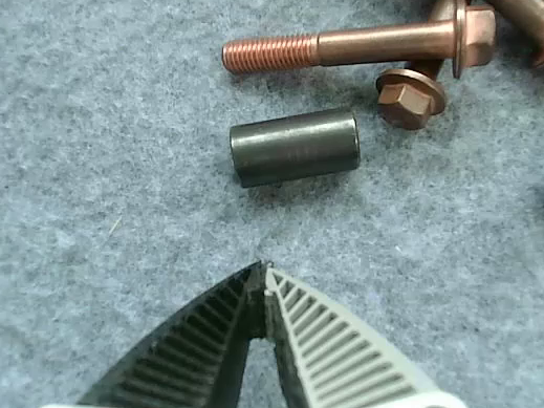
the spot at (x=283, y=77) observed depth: 0.145 m
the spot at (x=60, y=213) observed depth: 0.146 m
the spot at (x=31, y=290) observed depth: 0.144 m
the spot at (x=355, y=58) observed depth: 0.131 m
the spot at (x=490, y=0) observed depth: 0.130 m
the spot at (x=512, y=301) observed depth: 0.132 m
